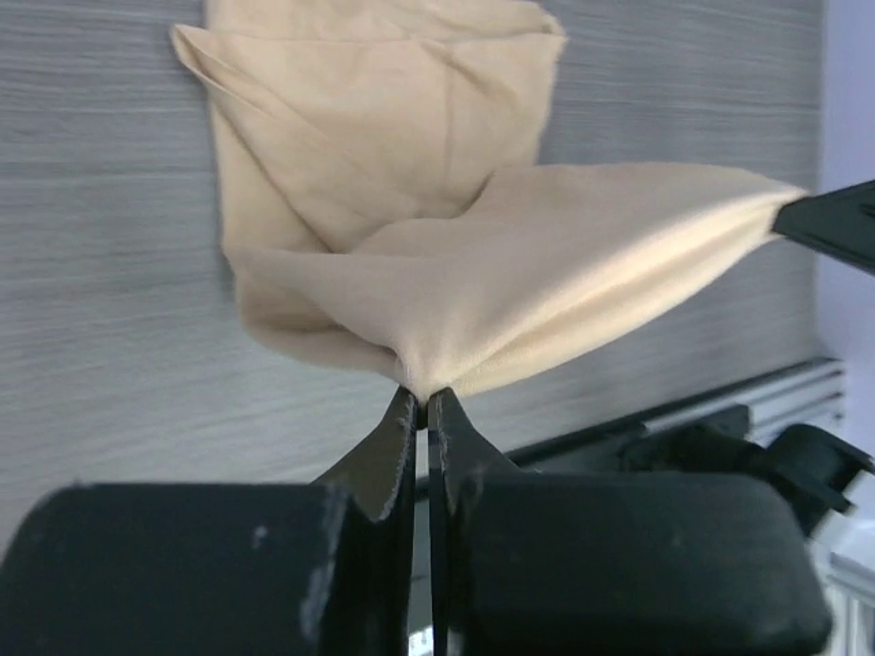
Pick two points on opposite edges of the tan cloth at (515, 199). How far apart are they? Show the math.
Actual size ~ 30.9 cm
Endpoints: (223, 199), (789, 199)
Size in the image = 789 - 223 = 566 px
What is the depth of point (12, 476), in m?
0.285
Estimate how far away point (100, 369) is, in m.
0.301
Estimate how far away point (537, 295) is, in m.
0.158
